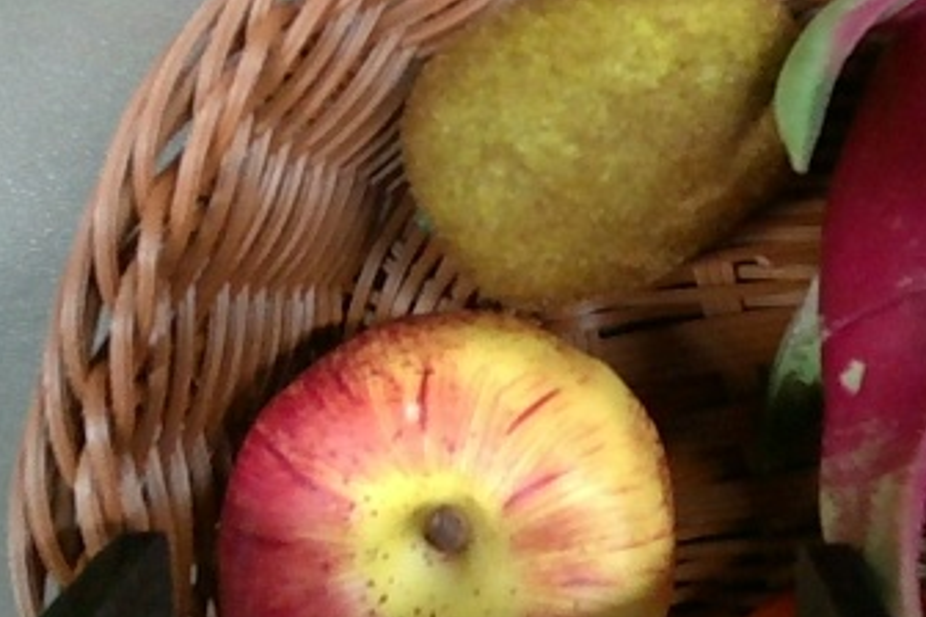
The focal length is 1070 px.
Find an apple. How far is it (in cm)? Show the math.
Location: (450, 505)
Opposite edges: (219, 555), (671, 555)
Size in pixels = 671 − 219 = 452 px
Physical size ≈ 6.5 cm
Distance = focal length × physical size / size in pixels = 1070 × 6.5 / 452 = 15.4 cm
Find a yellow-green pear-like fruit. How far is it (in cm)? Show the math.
Location: (591, 139)
Opposite edges: (433, 225), (792, 26)
Size in pixels = √((792 − 433)² + (225 − 26)²) = 410 px
Physical size ≈ 6.3 cm
Distance = focal length × physical size / size in pixels = 1070 × 6.3 / 410 = 16.4 cm
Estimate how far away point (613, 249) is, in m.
0.162
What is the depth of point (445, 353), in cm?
15.5
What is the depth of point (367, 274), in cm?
20.3
